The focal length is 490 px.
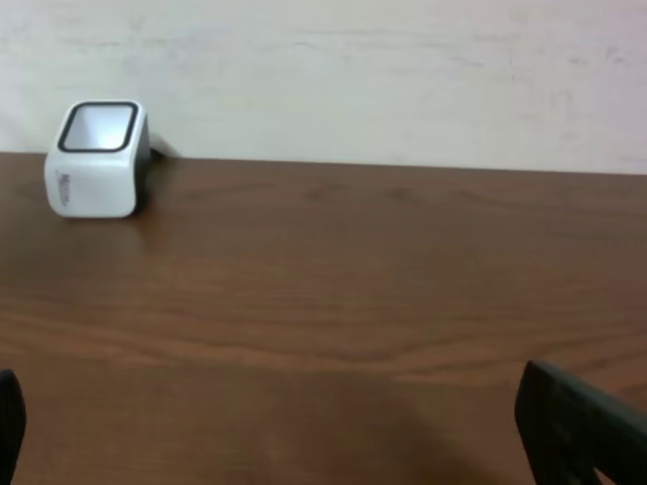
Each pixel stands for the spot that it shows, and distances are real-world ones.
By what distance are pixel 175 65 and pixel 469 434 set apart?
46.8cm

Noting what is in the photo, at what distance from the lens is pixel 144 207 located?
0.484m

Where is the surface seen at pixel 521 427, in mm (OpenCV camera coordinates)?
(38, 36, 102)

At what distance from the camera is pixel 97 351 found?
31.3cm

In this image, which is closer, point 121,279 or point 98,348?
point 98,348

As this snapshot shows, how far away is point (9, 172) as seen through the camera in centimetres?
53.7

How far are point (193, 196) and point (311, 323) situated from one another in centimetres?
22.8

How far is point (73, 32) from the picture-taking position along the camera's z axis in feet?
1.680

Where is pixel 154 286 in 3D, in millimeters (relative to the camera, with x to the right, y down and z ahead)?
(-135, 35, 377)

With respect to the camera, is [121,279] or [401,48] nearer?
[121,279]

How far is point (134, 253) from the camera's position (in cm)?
41.5

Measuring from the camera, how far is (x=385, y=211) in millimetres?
503

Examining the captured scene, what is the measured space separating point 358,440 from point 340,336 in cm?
8.2

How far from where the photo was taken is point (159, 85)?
54.5 centimetres

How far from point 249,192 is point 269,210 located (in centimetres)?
4.5

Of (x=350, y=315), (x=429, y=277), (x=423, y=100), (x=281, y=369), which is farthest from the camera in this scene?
(x=423, y=100)

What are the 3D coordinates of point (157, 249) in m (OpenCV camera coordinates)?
(-0.148, 0.006, 0.421)

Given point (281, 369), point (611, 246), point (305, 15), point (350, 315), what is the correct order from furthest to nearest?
1. point (305, 15)
2. point (611, 246)
3. point (350, 315)
4. point (281, 369)

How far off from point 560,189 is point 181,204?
410mm

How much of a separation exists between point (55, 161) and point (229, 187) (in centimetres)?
18.0

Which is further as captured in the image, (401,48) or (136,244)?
(401,48)

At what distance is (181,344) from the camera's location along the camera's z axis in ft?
1.069

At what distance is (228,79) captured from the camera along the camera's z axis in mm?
543
